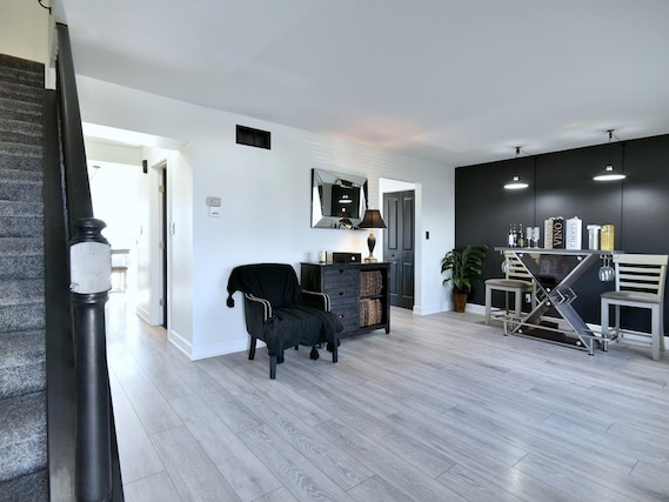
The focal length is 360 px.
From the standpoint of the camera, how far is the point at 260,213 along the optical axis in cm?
394

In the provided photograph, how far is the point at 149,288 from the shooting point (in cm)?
471

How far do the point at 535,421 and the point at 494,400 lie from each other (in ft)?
1.08

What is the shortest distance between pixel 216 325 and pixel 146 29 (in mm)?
2589

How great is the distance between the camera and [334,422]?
234 centimetres

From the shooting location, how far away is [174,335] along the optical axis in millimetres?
3904

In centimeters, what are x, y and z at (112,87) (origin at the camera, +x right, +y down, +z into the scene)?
(-191, -140, 298)

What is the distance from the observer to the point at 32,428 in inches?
45.4

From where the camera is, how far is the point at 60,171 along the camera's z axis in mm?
2016

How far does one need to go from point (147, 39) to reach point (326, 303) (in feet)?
8.60

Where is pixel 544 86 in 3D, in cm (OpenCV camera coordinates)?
(175, -138, 306)

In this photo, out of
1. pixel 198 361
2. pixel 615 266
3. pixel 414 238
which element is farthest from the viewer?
pixel 414 238

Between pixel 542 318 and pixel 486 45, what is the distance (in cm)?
344

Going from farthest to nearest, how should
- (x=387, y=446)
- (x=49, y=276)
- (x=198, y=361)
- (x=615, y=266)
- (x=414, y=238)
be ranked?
(x=414, y=238)
(x=615, y=266)
(x=198, y=361)
(x=387, y=446)
(x=49, y=276)

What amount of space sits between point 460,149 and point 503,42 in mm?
2840

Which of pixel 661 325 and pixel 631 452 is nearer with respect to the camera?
pixel 631 452

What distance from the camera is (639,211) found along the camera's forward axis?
4.57 metres

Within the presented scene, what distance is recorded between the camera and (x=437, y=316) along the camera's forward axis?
5.77 meters

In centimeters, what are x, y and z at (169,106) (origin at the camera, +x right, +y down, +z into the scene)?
(-156, -137, 331)

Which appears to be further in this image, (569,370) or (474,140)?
(474,140)

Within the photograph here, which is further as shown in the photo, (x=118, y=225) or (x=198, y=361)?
(x=118, y=225)

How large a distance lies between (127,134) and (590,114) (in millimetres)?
4505

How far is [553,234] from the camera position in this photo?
486 cm
